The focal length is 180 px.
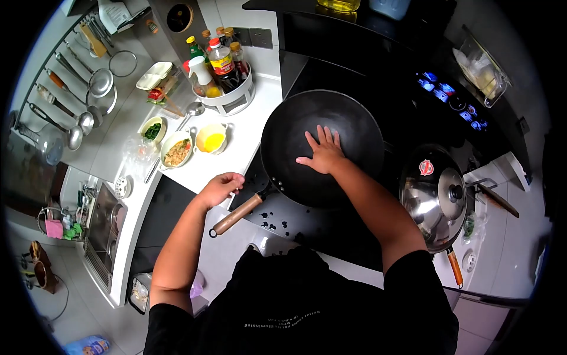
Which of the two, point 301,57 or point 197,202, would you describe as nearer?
point 197,202

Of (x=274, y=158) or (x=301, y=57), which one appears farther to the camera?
(x=301, y=57)

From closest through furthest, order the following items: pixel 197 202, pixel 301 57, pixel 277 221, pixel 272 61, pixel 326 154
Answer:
pixel 197 202, pixel 326 154, pixel 277 221, pixel 272 61, pixel 301 57

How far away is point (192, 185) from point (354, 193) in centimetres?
60.4

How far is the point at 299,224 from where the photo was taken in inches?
24.13

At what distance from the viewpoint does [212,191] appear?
15.23 inches

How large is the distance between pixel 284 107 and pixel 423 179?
47.5 cm

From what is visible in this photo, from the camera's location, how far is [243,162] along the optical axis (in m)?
0.68

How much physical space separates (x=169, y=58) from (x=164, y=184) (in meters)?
1.02

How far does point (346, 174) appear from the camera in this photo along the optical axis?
0.40 metres

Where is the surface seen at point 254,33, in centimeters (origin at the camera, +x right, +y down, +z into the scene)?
(-9.5, -52.7, 51.8)

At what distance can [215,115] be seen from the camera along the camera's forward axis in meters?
0.74

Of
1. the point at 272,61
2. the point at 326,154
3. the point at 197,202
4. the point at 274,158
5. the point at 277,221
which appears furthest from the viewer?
the point at 272,61

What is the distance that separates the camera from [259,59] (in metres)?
0.68

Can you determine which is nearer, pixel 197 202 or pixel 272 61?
pixel 197 202

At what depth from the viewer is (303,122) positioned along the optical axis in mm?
582

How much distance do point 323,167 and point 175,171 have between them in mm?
604

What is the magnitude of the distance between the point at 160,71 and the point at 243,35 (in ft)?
1.23

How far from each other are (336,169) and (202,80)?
1.753ft

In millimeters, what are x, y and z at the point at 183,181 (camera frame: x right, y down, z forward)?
(-405, 22, 683)

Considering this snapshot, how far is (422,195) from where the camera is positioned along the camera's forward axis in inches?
16.36

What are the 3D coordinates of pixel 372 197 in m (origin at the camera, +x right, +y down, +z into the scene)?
(0.191, 0.045, 0.341)

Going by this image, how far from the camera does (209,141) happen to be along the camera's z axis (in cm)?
69.2
